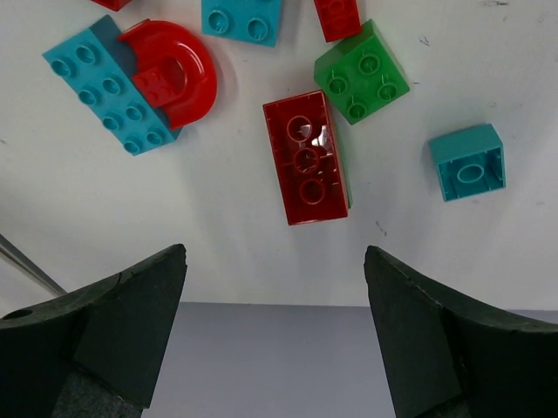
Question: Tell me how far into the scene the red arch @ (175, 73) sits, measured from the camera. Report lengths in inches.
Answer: around 6.5 in

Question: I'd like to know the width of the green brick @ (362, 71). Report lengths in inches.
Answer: around 1.2 in

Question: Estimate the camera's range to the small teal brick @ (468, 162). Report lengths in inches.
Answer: around 6.9 in

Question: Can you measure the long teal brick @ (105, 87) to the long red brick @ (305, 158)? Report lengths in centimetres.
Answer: around 10.3 cm

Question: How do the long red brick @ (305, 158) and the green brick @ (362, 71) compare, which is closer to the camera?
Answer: the green brick

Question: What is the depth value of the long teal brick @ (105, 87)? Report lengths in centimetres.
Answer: around 16.4 cm

